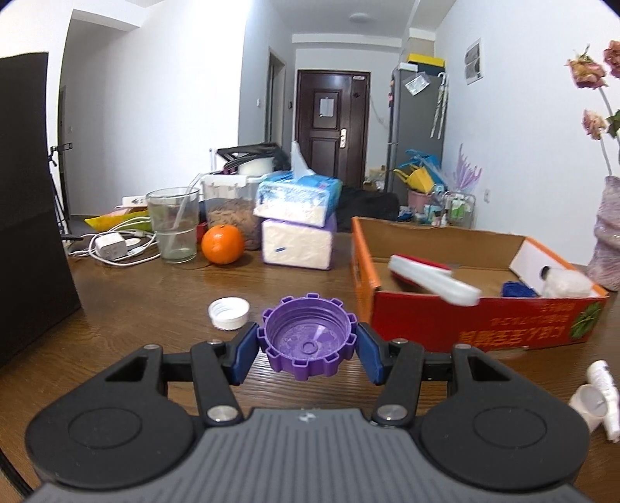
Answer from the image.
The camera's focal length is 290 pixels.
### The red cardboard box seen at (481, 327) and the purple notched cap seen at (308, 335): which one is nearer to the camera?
the purple notched cap

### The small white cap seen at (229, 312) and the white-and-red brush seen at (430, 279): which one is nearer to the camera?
the white-and-red brush

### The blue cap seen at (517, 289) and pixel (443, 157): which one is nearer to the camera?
the blue cap seen at (517, 289)

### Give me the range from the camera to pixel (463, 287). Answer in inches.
7.2 inches

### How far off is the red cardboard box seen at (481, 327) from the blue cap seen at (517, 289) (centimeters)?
17.3 centimeters

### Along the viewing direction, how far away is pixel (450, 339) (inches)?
9.2 inches

